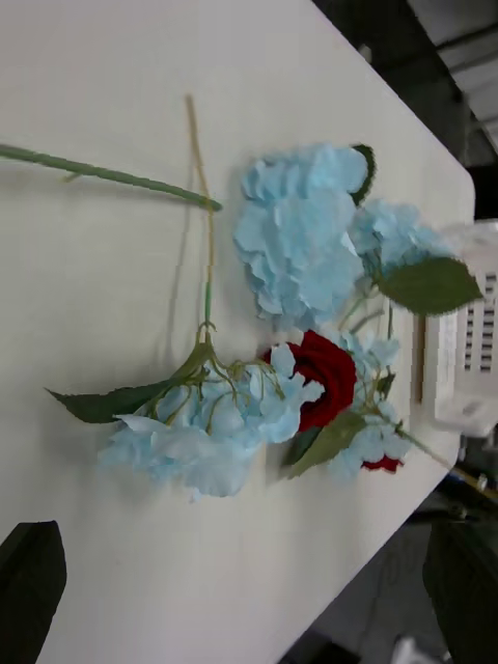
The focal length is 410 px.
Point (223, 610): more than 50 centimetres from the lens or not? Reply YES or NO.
NO
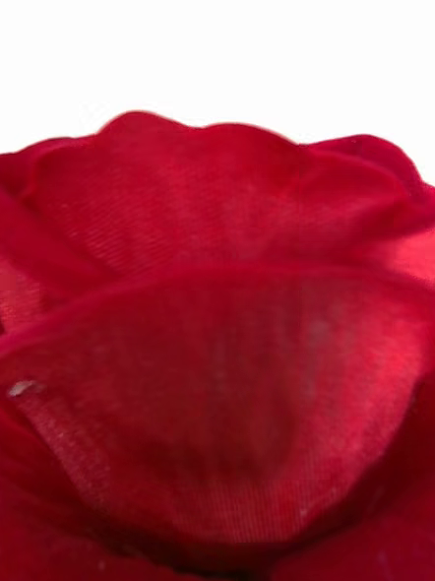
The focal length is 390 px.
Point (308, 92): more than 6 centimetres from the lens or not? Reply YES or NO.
YES
